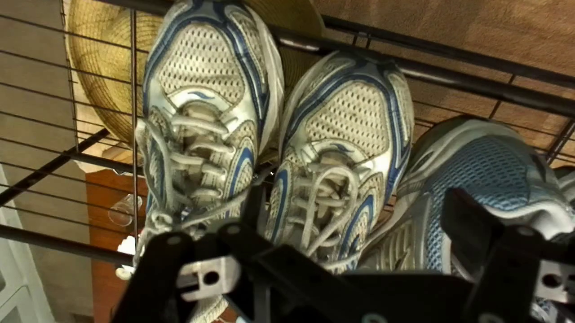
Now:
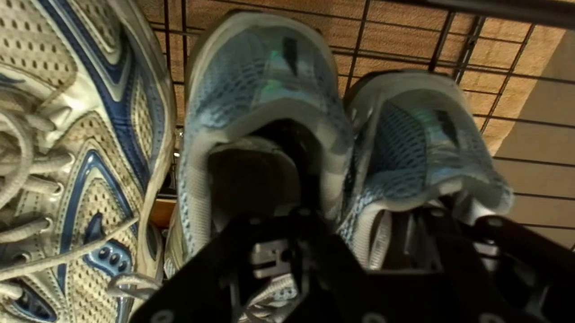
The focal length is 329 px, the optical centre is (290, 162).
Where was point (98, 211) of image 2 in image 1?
[358, 233]
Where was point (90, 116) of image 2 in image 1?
[378, 175]
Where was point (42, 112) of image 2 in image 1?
[354, 170]
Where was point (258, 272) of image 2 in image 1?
on the gripper
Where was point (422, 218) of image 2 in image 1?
on the gripper
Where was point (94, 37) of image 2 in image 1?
[403, 132]
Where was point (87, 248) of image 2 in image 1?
[354, 257]
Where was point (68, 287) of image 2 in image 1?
hidden
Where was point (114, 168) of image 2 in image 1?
[375, 207]
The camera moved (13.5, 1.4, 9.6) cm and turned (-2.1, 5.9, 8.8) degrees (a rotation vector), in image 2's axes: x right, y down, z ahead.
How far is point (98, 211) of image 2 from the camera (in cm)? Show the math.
Match in image 1: (358, 233)
Lens distortion: small
Corrected for the turn = (358, 233) rotated by (2.1, -5.9, -8.8) degrees = (332, 211)
Parallax in x = 332 - 98 = 234 px
Pixels from centre = 332 - 290 = 42 px
Depth = (focal length × move right - pixels from centre × move ahead) / parallax = (329 × 13.5 - 42 × 9.6) / 234 = (4441.5 - 403.2) / 234 = 4038.3 / 234 = 17.3 cm
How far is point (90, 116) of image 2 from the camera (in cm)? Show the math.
Match in image 1: (378, 175)
Lens distortion: small
Corrected for the turn = (378, 175) rotated by (2.1, -5.9, -8.8) degrees = (343, 152)
Parallax in x = 343 - 90 = 253 px
Pixels from centre = 343 - 290 = 53 px
Depth = (focal length × move right - pixels from centre × move ahead) / parallax = (329 × 13.5 - 53 × 9.6) / 253 = (4441.5 - 508.8) / 253 = 3932.7 / 253 = 15.5 cm
